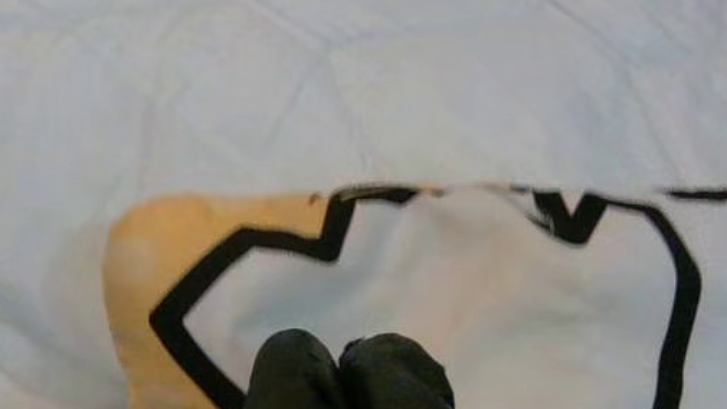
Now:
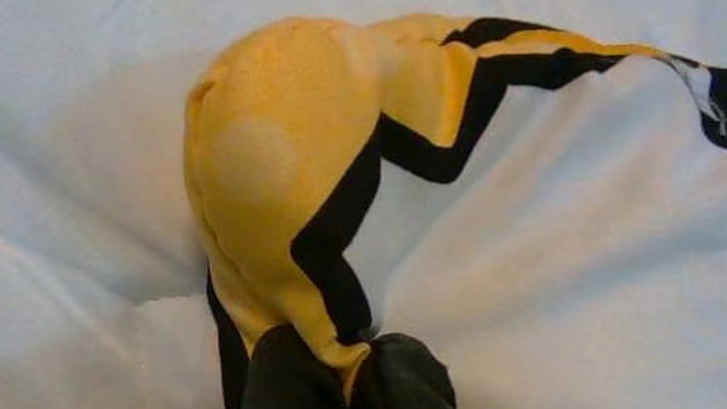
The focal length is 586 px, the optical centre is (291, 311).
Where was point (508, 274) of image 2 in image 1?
hidden
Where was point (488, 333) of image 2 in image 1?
out of view
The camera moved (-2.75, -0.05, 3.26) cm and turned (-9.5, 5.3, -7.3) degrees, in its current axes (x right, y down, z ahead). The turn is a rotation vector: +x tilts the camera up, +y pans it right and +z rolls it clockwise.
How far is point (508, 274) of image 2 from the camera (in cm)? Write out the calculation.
Match in image 1: hidden, so can't triangulate
Depth by eye ≈ 10.4 cm
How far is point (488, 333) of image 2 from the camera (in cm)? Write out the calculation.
Match in image 1: out of view, so can't triangulate
Depth by eye ≈ 10.4 cm
